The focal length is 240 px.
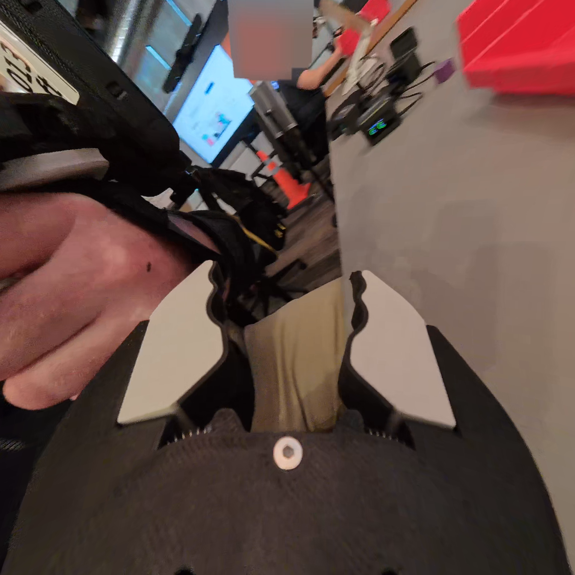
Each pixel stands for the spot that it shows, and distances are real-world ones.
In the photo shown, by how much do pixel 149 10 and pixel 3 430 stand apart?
5.062 m

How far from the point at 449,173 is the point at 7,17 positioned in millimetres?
370

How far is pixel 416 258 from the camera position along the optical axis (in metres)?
0.260

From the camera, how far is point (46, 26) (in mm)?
88

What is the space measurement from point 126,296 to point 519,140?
1.236 ft

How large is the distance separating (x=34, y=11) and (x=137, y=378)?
0.134 meters

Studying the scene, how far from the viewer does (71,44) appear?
93 mm

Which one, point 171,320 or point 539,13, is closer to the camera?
point 171,320

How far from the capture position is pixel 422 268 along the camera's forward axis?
0.809 ft

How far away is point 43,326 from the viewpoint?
0.088m

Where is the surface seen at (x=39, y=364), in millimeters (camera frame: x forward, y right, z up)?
(94, -96, -30)

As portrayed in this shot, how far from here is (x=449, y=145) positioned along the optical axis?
0.331 metres

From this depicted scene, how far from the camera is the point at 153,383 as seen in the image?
0.066 m

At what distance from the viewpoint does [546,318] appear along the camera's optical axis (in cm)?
15.5

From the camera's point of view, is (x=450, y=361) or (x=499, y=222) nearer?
(x=450, y=361)

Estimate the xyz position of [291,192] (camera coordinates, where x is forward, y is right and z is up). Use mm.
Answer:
(2908, 52, 1150)

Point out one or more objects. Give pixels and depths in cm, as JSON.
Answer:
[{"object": "grey table", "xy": [466, 233], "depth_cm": 23.3}, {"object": "red bin", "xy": [522, 46], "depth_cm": 29.2}]
